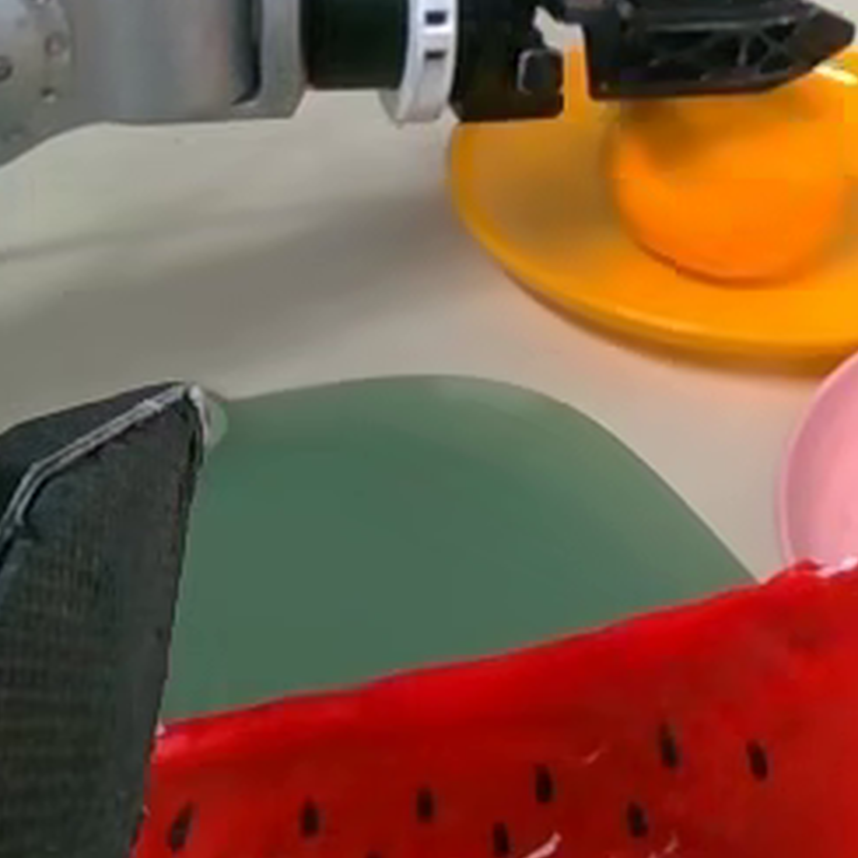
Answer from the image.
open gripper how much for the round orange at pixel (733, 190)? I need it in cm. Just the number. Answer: 7.0
